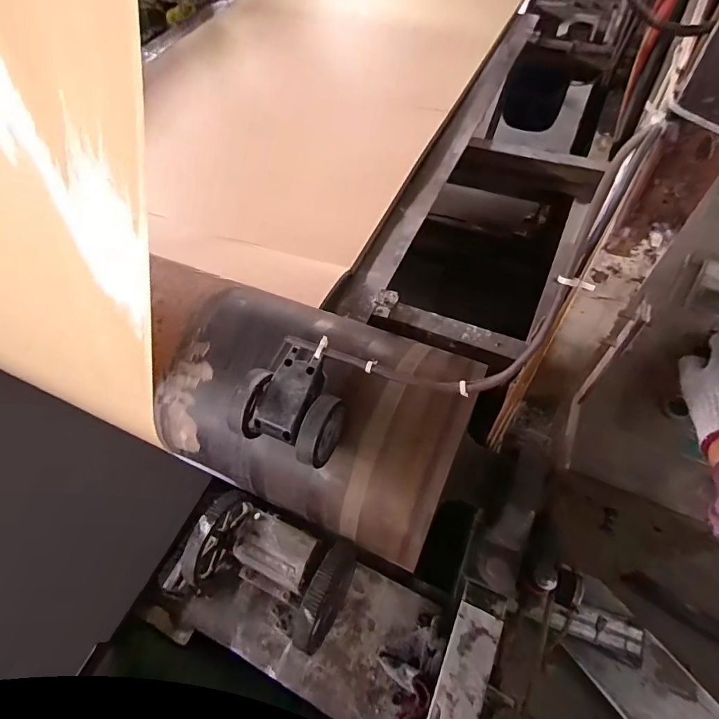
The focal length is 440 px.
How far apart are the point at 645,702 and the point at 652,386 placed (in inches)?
34.70

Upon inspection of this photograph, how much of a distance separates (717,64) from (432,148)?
0.923 m

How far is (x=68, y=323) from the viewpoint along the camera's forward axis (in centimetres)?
135.8

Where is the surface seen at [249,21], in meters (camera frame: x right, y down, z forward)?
(-0.398, -1.220, 1.580)

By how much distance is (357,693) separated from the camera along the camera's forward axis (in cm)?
50.1

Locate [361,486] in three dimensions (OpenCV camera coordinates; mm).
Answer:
(2, 118, 404)

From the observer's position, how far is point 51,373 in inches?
53.38

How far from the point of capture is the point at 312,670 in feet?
1.699

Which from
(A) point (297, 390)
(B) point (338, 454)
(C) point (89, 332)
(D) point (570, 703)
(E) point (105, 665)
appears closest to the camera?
(A) point (297, 390)

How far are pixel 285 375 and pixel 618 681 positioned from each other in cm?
117.6

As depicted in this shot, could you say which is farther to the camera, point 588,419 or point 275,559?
point 588,419

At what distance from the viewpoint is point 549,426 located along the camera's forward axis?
573mm

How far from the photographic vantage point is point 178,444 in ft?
1.594

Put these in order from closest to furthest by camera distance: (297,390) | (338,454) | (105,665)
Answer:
1. (297,390)
2. (338,454)
3. (105,665)

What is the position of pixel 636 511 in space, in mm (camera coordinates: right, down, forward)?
(657, 362, 1038)

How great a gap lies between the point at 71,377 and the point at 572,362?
57.00 inches

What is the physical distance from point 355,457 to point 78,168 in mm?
368

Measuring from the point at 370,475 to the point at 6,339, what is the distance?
1.367 meters

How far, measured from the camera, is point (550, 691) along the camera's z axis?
1.030 metres

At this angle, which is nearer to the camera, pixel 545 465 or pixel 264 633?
pixel 545 465

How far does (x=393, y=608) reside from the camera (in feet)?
1.792

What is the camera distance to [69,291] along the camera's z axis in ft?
4.423

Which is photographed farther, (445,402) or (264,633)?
(264,633)
